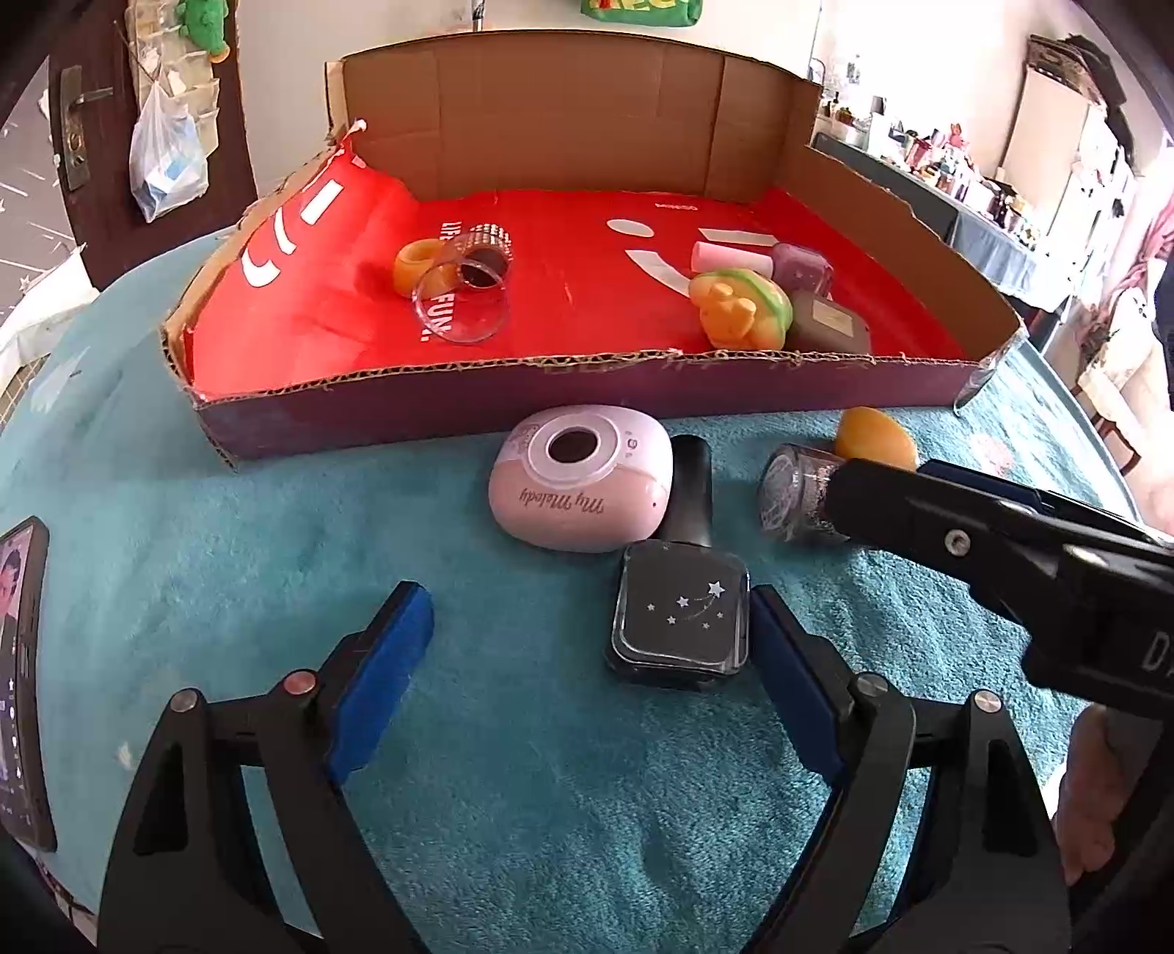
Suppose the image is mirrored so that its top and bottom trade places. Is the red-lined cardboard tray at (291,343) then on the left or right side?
left
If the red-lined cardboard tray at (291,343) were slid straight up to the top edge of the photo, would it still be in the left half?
yes
